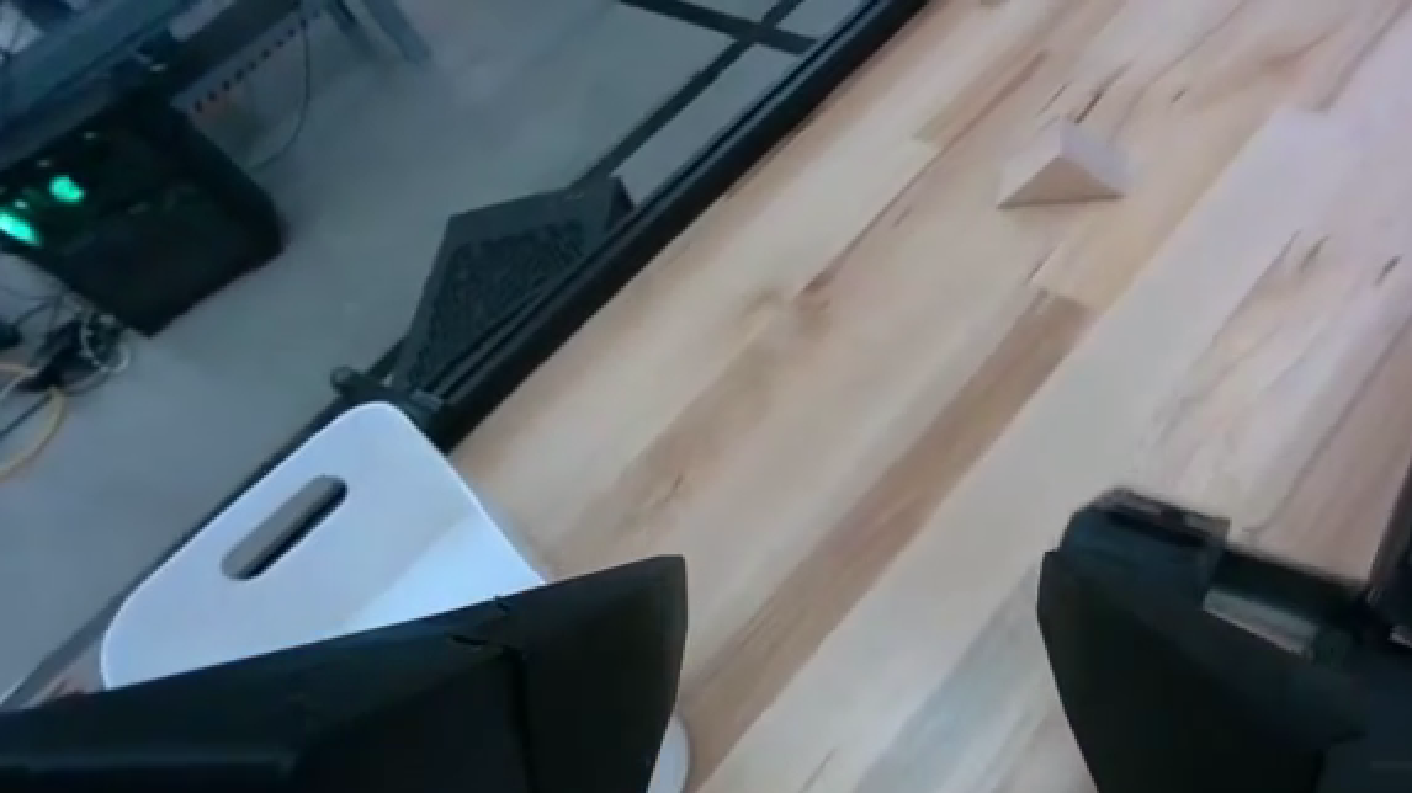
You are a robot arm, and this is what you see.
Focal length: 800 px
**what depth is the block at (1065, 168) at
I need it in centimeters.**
37.0 cm.

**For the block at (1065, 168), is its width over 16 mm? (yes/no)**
Yes.

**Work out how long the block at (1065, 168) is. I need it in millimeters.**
57 mm.

